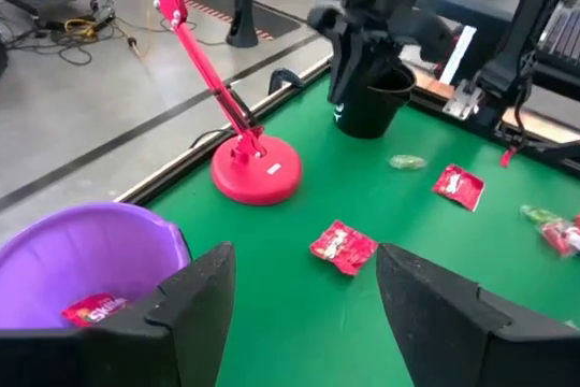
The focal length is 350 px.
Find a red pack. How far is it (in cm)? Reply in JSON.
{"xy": [99, 305], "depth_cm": 35.1}
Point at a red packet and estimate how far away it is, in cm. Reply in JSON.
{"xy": [460, 186], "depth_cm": 60.2}
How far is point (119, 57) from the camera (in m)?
2.450
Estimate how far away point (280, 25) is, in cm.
304.3
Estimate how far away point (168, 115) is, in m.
2.049
